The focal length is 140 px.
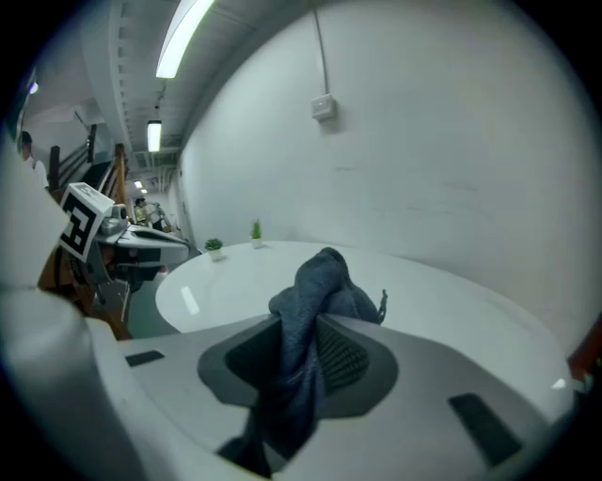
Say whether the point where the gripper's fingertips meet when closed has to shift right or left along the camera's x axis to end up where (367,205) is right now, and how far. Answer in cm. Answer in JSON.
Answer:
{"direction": "right", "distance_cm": 24.2}

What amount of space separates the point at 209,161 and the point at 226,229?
815 mm

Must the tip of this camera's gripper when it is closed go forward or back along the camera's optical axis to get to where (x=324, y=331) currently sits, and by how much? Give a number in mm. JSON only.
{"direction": "back", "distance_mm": 20}

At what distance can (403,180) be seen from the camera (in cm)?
38.8

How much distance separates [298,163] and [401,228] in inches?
20.42

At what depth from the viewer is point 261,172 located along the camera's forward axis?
0.790 meters

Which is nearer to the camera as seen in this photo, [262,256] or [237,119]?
[262,256]

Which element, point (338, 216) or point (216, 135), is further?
point (216, 135)

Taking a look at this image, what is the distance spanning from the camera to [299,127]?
0.555 metres

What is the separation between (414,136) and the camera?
32.0 centimetres

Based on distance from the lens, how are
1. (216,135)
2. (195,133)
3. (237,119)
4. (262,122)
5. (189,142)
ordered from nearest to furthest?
(262,122) → (237,119) → (216,135) → (195,133) → (189,142)

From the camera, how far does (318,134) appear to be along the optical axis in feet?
1.698

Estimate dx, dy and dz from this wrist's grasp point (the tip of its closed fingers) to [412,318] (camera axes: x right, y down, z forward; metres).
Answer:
(0.219, 0.094, 0.111)

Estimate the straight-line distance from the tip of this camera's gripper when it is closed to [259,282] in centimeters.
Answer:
29.6

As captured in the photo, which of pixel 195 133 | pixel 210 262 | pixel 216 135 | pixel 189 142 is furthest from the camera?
pixel 189 142

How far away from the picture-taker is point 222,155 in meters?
1.059

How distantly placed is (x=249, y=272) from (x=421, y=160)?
2.135 feet

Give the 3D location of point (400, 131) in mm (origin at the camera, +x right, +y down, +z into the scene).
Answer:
(315, -362, 341)

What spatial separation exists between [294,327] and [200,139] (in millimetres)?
2297

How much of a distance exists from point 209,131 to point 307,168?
1.474 metres

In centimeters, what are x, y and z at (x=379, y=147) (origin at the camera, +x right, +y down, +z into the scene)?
(26.1, -32.9, 40.0)

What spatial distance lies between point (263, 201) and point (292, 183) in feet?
0.846

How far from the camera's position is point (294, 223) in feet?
2.403

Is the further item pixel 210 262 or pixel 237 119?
pixel 237 119

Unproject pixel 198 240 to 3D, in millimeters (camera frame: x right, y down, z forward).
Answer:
(-1932, -29, 2285)

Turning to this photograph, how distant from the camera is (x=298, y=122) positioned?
0.550 meters

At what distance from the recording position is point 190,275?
403 millimetres
